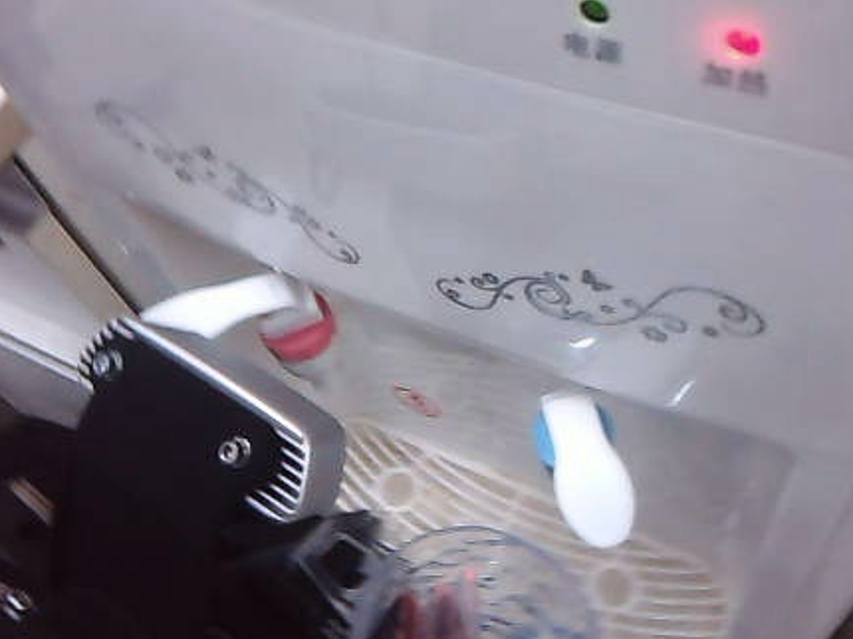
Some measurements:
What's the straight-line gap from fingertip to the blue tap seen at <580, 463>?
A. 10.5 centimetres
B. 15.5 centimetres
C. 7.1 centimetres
B. 15.5 centimetres
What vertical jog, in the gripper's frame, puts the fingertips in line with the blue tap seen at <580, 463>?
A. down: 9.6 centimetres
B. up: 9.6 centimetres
A. down: 9.6 centimetres
